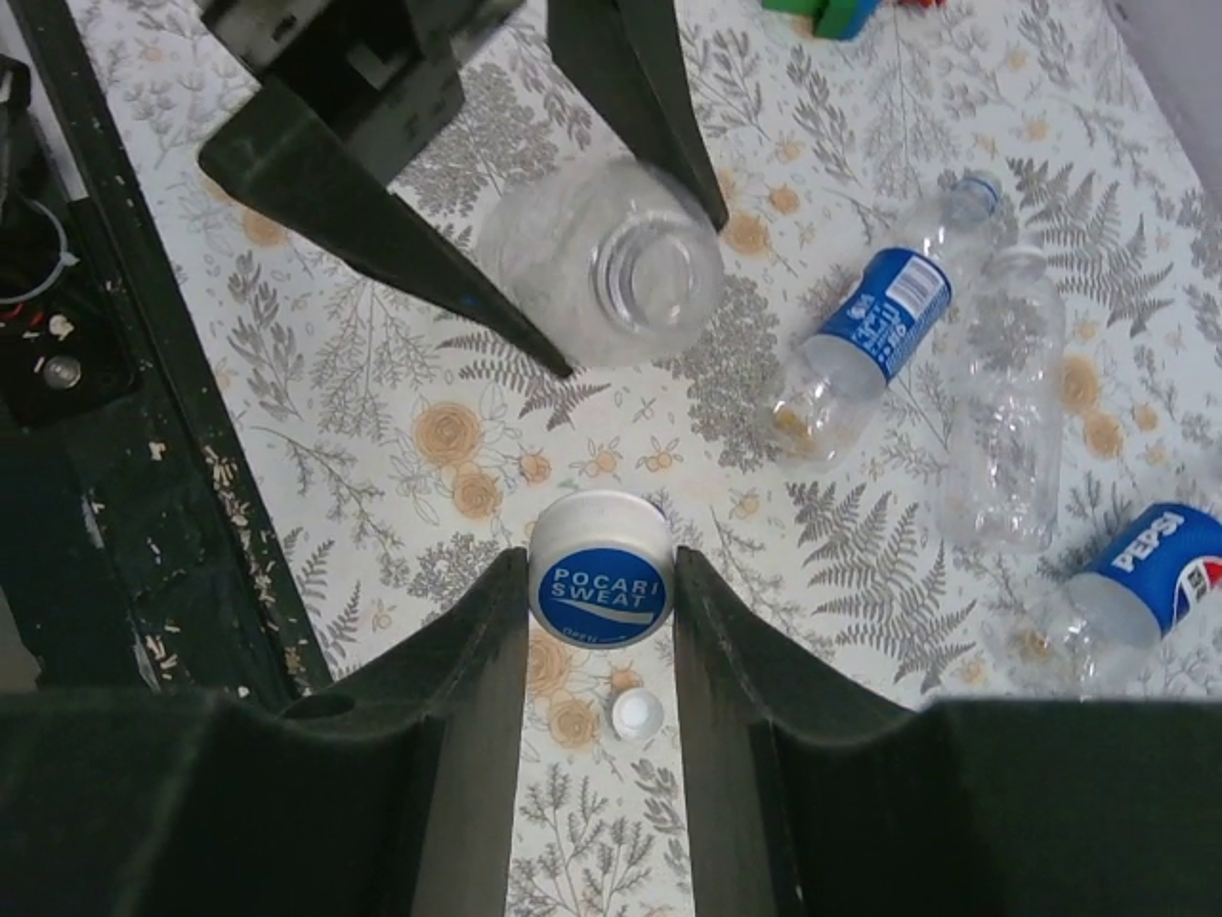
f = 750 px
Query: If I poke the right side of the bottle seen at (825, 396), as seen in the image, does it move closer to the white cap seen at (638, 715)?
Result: Yes
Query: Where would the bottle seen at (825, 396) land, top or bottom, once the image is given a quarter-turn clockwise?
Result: Bottom
